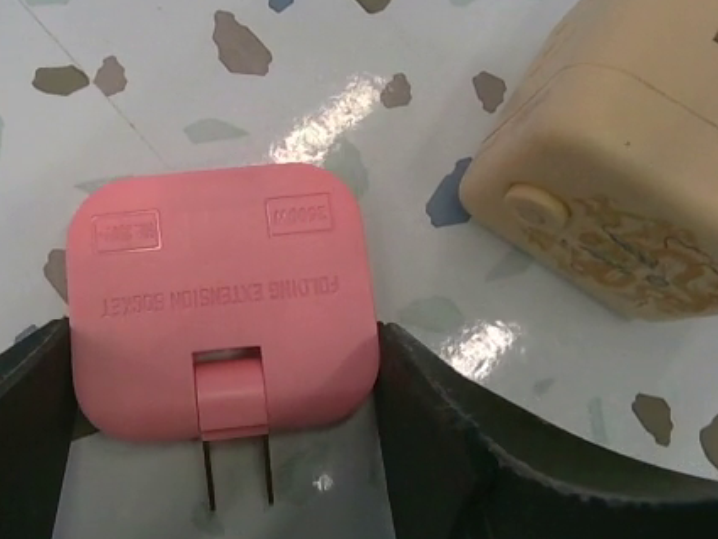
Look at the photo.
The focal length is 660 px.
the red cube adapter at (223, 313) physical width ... 6.3 cm
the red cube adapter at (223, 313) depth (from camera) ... 13.7 cm
